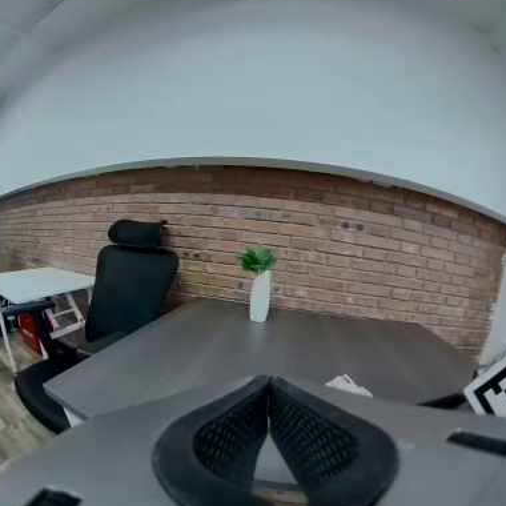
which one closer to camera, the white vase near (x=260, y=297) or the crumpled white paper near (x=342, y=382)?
The crumpled white paper
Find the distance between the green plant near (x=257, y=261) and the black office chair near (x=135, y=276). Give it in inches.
25.0 in
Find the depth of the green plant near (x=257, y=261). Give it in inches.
28.6 in
